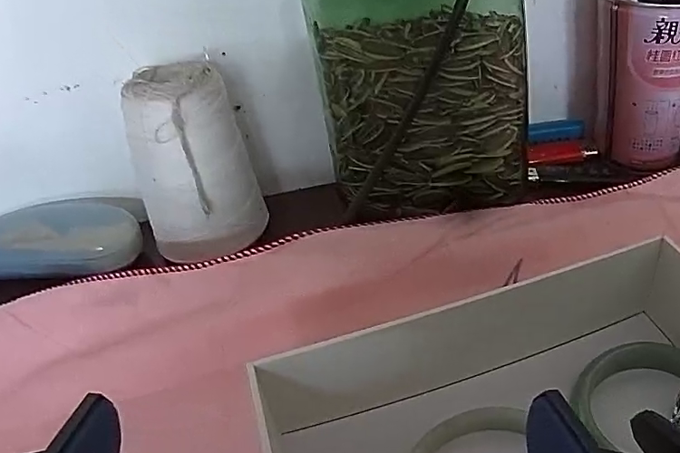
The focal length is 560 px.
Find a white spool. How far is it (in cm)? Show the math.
Pixel: (189, 157)
Opposite edges: (137, 177), (243, 142)
Span in the image = sqrt((243 - 137)**2 + (177 - 142)**2) = 112 px
Real span ~ 6.5 cm
Depth = focal length * real span / span in the image = 560 * 6.5 / 112 = 32.5 cm
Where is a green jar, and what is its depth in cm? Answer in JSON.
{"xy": [380, 5], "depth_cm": 25.7}
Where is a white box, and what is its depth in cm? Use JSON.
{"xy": [360, 398], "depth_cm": 21.7}
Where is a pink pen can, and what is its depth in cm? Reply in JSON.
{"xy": [652, 33], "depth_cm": 27.9}
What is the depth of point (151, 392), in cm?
25.1
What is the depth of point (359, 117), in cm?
29.7
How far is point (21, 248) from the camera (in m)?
0.35
